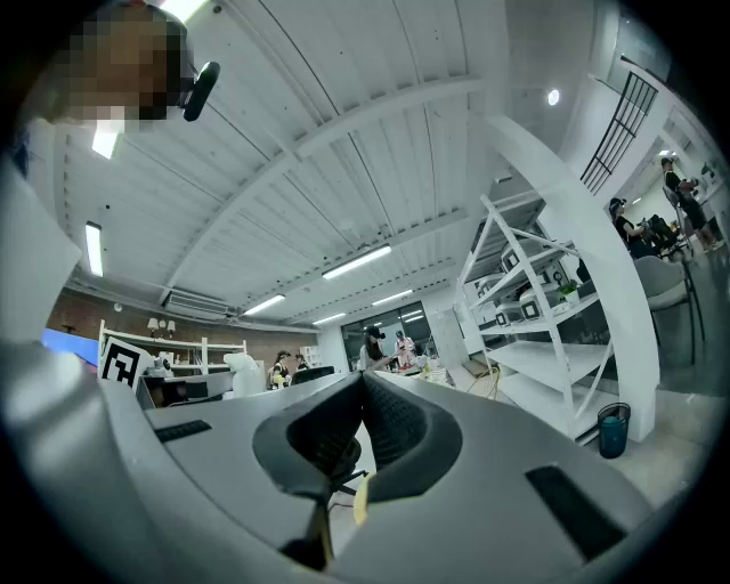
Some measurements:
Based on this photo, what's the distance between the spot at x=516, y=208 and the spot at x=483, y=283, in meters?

About 1.21 m

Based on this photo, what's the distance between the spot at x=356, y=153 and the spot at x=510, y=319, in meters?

About 2.38 m

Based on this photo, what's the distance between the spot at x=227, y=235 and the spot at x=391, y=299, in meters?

About 4.26 m

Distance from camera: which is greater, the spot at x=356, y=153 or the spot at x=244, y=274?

The spot at x=244, y=274

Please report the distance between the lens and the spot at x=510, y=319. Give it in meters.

About 1.55 m

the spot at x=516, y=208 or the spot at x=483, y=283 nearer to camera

The spot at x=516, y=208

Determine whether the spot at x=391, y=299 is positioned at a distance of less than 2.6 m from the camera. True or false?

False

